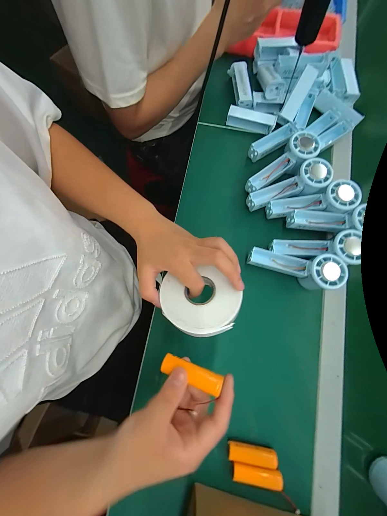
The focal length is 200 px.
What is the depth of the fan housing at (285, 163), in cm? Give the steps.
Edge pixels: (245, 186), (318, 139)
Physical size ~ 16.9 cm
Apparent size = sqrt((318 - 245)**2 + (186 - 139)**2) = 87 px
Distance from the camera = focal length * physical size / apparent size = 200 * 16.9 / 87 = 38.9 cm
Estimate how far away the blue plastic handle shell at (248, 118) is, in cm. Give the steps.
Edge pixels: (227, 115), (274, 127)
Physical size ~ 10.5 cm
Apparent size = sqrt((274 - 227)**2 + (127 - 115)**2) = 49 px
Distance from the camera = focal length * physical size / apparent size = 200 * 10.5 / 49 = 42.9 cm
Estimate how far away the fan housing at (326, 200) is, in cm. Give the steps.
Edge pixels: (267, 204), (362, 196)
Physical size ~ 17.3 cm
Apparent size = sqrt((362 - 267)**2 + (204 - 196)**2) = 95 px
Distance from the camera = focal length * physical size / apparent size = 200 * 17.3 / 95 = 36.4 cm
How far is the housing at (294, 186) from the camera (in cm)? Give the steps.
Edge pixels: (247, 208), (331, 166)
Physical size ~ 17.4 cm
Apparent size = sqrt((331 - 247)**2 + (208 - 166)**2) = 94 px
Distance from the camera = focal length * physical size / apparent size = 200 * 17.4 / 94 = 37.0 cm
